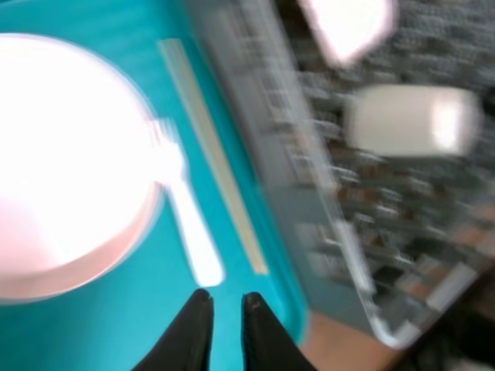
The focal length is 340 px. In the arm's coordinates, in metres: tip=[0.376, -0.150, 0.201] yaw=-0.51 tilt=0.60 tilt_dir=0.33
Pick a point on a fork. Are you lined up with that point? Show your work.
Fork: at (170, 164)
Where the gripper would land if it went straight down: (126, 221)
Error right in the picture: about 0.038 m
Error up in the picture: about 0.047 m
Picture right, in the arm's axes = (cos(yaw), sin(yaw)) = (cos(-0.51), sin(-0.51)) = (0.873, -0.488)
Picture up, in the arm's axes = (-sin(yaw), cos(yaw)) = (0.488, 0.873)
Move = error right * picture right + error up * picture up = 0.038 * (0.873, -0.488) + 0.047 * (0.488, 0.873) = (0.056, 0.022) m
Target = tip + move = (0.376, -0.150) + (0.056, 0.022) = (0.432, -0.128) m
Length of the move = sqrt(0.056^2 + 0.022^2) = 0.060 m
Lined up (within 0.02 m)? 0.060 >= 0.02, so no
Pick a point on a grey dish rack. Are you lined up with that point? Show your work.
Grey dish rack: at (369, 211)
Where the gripper would land if it went straight down: (126, 221)
Error right in the picture: about 0.268 m
Error up in the picture: about 0.000 m
Picture right, in the arm's axes = (cos(yaw), sin(yaw)) = (cos(-0.51), sin(-0.51)) = (0.873, -0.488)
Picture up, in the arm's axes = (-sin(yaw), cos(yaw)) = (0.488, 0.873)
Move = error right * picture right + error up * picture up = 0.268 * (0.873, -0.488) + 0.000 * (0.488, 0.873) = (0.234, -0.131) m
Target = tip + move = (0.376, -0.150) + (0.234, -0.131) = (0.610, -0.281) m
Length of the move = sqrt(0.234^2 + (-0.131)^2) = 0.268 m
Lined up (within 0.02 m)? 0.268 >= 0.02, so no
